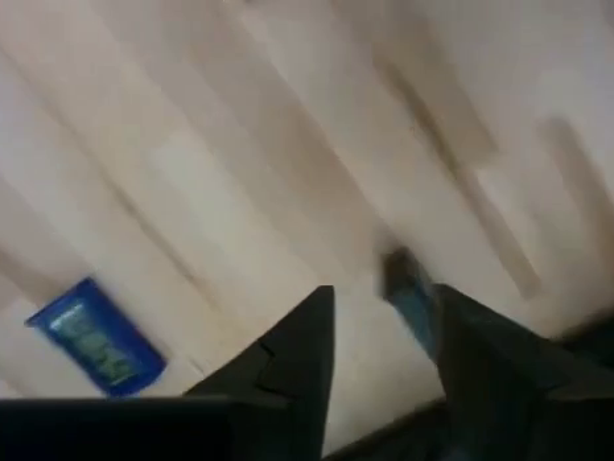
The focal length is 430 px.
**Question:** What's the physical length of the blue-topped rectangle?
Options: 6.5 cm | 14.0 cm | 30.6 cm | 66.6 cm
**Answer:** 6.5 cm

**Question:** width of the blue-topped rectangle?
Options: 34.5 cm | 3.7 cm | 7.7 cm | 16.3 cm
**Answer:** 3.7 cm

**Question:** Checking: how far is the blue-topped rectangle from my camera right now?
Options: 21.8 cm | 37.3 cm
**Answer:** 21.8 cm

